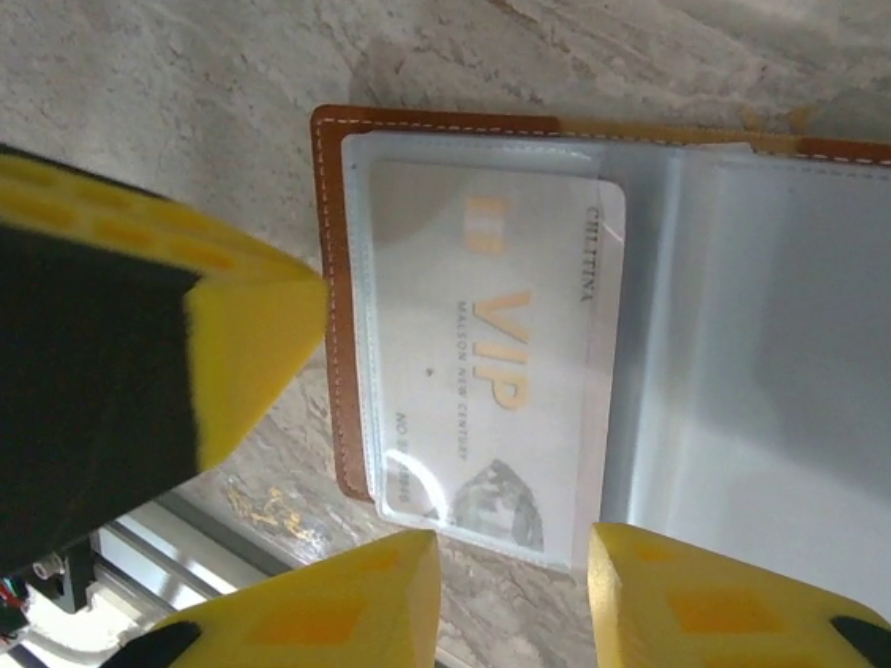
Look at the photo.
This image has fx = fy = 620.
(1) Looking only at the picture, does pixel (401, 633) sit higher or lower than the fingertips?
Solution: Lower
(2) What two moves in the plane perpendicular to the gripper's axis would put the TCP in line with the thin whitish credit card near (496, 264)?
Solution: 0.003 m left and 0.030 m up
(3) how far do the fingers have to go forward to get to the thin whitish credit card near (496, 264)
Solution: 0.046 m
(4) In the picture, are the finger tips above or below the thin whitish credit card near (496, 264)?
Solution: Below
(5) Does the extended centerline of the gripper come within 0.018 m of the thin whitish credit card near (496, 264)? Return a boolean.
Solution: False
